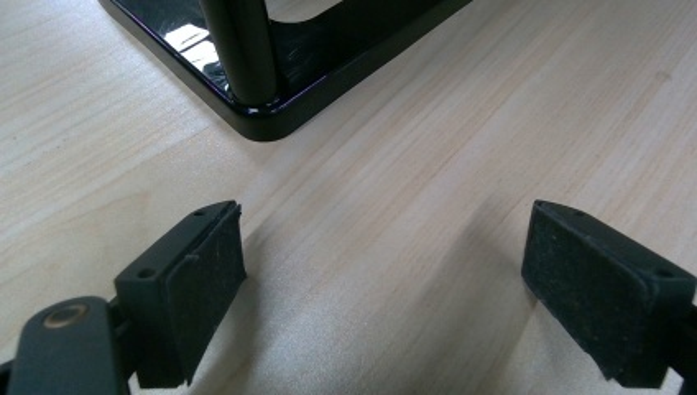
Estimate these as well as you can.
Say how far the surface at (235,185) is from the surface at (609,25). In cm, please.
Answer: about 17.3 cm
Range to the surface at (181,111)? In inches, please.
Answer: about 5.1 in
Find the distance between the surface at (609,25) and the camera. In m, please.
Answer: about 0.157 m
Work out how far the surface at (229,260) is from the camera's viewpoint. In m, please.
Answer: about 0.083 m
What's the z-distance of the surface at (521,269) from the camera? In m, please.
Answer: about 0.102 m
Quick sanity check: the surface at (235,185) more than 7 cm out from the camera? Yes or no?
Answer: yes
